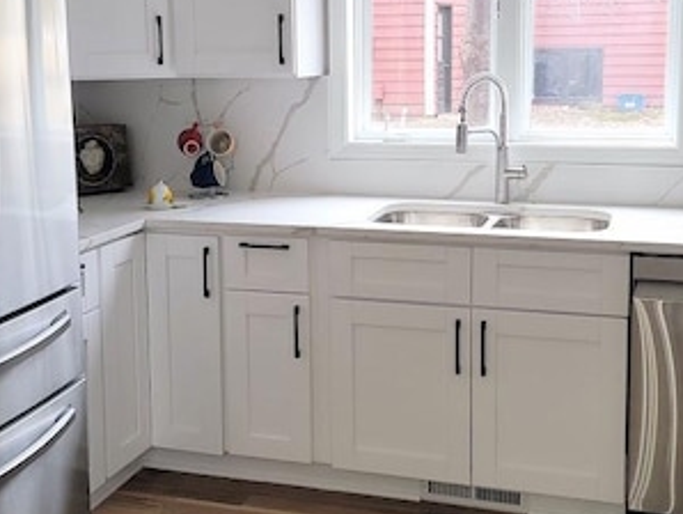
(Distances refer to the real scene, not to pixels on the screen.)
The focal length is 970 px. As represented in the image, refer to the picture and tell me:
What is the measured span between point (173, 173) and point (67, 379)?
1.44m

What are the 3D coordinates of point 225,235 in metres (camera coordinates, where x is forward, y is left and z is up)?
(3.10, 0.37, 0.07)

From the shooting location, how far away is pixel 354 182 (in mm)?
3587

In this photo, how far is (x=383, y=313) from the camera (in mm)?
3023

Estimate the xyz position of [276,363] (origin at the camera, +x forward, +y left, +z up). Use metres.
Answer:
(3.15, 0.21, -0.34)

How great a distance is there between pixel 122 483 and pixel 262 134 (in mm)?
1335

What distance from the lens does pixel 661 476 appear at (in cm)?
287

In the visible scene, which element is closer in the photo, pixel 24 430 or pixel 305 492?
pixel 24 430

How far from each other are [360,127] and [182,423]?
4.08 ft

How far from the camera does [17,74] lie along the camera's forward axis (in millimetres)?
2081

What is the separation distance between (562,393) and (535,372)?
10 cm

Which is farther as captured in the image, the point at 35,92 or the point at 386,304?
the point at 386,304

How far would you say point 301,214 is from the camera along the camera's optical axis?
3.19 metres

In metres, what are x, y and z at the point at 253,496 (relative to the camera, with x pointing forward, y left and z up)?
(3.23, 0.29, -0.78)

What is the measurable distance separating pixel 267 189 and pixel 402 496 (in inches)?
48.3

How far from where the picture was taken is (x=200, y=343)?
10.5 ft

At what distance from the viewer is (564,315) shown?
2.86 metres

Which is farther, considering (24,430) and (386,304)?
(386,304)

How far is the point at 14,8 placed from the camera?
2064mm

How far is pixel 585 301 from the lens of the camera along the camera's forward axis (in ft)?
9.31

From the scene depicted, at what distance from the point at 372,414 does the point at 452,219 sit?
2.42 ft
